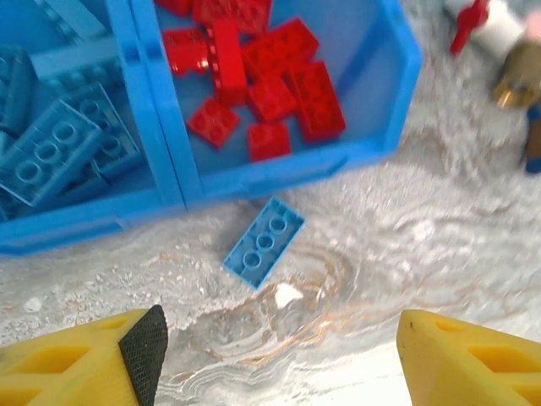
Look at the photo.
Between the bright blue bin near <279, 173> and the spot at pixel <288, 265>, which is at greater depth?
The spot at pixel <288, 265>, I'd say.
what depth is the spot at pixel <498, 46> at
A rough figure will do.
The camera is 32 cm from the spot at pixel <498, 46>.
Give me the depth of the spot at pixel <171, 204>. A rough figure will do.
About 20 cm from the camera.
